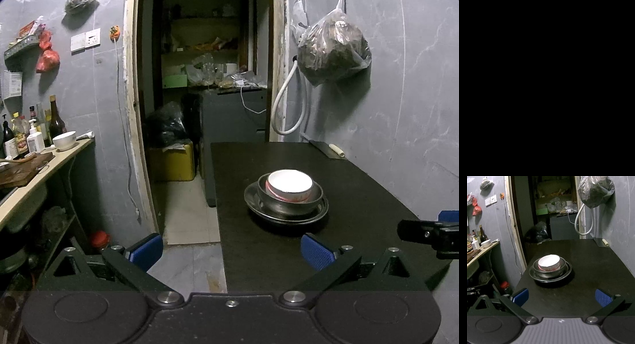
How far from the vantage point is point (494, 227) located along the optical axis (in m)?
1.081

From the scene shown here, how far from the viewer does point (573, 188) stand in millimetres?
1763

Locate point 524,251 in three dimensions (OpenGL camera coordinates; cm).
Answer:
(-33.8, 10.6, -132.7)

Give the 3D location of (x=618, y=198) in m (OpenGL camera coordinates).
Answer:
(0.332, 0.320, -0.377)

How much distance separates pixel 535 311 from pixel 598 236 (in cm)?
81.3

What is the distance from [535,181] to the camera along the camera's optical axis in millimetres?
1812

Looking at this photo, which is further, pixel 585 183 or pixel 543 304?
pixel 585 183

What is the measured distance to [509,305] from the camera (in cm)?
7.1

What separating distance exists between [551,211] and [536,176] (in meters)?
0.956

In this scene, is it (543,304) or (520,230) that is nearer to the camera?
(543,304)

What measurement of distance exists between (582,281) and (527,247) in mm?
1852

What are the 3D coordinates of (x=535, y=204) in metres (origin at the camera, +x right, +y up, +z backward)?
(-0.362, 1.219, -2.061)

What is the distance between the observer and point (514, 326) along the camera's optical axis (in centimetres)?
4.6

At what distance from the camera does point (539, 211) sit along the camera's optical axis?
203.4 cm

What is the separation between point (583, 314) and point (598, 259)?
0.327 meters

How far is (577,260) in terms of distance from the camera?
1.684ft

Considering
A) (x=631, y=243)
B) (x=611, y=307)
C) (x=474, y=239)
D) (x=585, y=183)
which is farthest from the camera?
(x=474, y=239)

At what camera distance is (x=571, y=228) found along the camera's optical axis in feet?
4.498

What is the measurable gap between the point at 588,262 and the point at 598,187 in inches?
16.04

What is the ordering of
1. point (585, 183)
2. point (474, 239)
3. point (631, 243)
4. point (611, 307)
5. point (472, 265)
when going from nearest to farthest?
point (611, 307), point (631, 243), point (585, 183), point (472, 265), point (474, 239)

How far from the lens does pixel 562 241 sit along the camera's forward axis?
2.646 ft

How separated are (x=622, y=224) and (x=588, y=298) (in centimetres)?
39.4

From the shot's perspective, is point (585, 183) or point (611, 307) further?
point (585, 183)
